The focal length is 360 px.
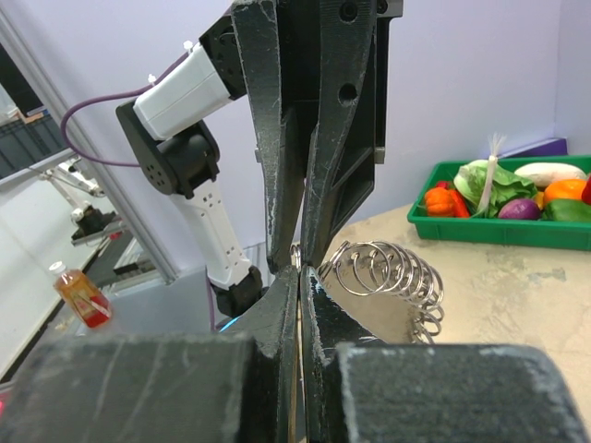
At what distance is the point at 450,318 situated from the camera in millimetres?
594

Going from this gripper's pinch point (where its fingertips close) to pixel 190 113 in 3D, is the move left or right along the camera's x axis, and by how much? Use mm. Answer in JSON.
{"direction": "left", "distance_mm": 115}

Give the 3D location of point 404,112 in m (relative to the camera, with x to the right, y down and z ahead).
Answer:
(0.232, -0.264, 0.831)

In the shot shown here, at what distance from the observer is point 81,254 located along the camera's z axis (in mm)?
3187

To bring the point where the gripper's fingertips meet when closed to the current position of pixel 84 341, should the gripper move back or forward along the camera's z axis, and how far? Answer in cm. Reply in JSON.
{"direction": "back", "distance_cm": 11.6}

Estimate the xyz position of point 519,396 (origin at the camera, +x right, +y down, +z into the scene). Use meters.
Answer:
(0.018, 0.014, 0.030)

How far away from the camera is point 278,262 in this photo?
0.522 ft

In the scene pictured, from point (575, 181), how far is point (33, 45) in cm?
105.3

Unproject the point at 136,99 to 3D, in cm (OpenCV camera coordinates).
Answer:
(-19.8, -15.2, 42.9)

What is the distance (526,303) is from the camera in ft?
1.870

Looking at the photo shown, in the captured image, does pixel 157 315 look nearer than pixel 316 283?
No

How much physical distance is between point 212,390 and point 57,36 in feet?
2.861

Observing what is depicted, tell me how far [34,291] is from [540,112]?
3.146 meters

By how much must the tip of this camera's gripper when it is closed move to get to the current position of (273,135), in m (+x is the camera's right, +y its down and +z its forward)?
(-0.012, -0.059, 0.014)

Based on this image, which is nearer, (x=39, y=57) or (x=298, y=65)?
(x=298, y=65)

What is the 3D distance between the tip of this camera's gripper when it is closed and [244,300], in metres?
0.510

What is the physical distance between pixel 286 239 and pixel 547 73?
920 millimetres

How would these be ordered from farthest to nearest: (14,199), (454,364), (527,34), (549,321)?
(14,199) > (527,34) > (549,321) > (454,364)

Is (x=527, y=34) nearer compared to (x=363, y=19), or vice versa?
(x=363, y=19)

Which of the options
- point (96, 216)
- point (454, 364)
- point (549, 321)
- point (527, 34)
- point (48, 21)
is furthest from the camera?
point (96, 216)

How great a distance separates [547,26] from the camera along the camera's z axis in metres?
0.757

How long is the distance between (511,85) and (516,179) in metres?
0.271

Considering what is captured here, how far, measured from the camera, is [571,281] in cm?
57.6

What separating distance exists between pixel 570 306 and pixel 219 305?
56.8 centimetres

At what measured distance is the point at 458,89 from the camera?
0.814 metres

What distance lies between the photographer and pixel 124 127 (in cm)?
44.7

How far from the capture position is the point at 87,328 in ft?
2.971
